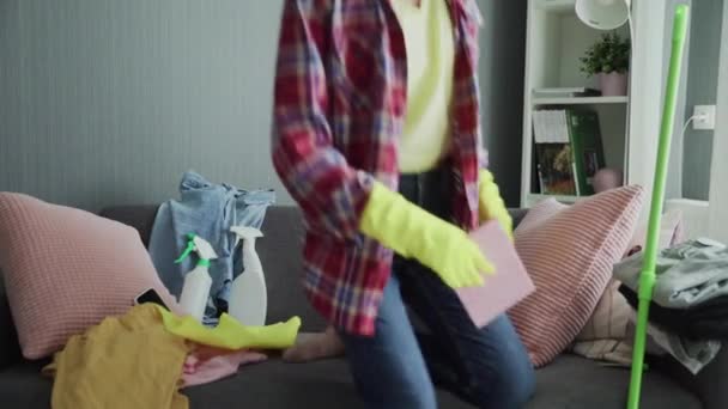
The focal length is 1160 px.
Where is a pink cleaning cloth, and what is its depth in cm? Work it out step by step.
Location: (498, 282)
Edge pixels: (486, 324), (497, 221)
Size in the image = sqrt((497 - 486)**2 + (324 - 221)**2) = 104 px
Real size ~ 21.8 cm
Distance = focal length * real size / size in the image = 1160 * 21.8 / 104 = 243.2 cm
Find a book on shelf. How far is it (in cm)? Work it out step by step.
Location: (568, 151)
Edge pixels: (565, 110), (570, 195)
Size in the image = sqrt((570 - 565)**2 + (195 - 110)**2) = 85 px
Real size ~ 32.2 cm
Distance = focal length * real size / size in the image = 1160 * 32.2 / 85 = 439.4 cm
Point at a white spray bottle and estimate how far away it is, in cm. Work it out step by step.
Location: (249, 282)
Edge pixels: (248, 227), (249, 324)
Size in the image = sqrt((249 - 248)**2 + (324 - 227)**2) = 97 px
Real size ~ 25.3 cm
Distance = focal length * real size / size in the image = 1160 * 25.3 / 97 = 302.6 cm
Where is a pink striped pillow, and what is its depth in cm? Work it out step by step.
Location: (569, 266)
Edge pixels: (531, 356), (607, 191)
Size in the image = sqrt((607 - 531)**2 + (356 - 191)**2) = 182 px
Real size ~ 43.1 cm
Distance = focal length * real size / size in the image = 1160 * 43.1 / 182 = 274.7 cm
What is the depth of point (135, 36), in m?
3.321
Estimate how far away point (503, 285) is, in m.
2.450
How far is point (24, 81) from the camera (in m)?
3.048
